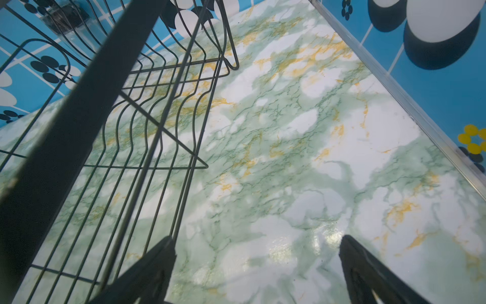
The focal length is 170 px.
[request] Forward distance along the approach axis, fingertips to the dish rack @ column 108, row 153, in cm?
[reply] 17 cm
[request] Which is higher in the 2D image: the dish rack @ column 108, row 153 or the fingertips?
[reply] the dish rack @ column 108, row 153
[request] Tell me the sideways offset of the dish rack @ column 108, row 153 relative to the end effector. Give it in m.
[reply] left 0.23 m
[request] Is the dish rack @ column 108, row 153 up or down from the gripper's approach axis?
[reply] down
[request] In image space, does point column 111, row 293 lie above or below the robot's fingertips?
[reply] below
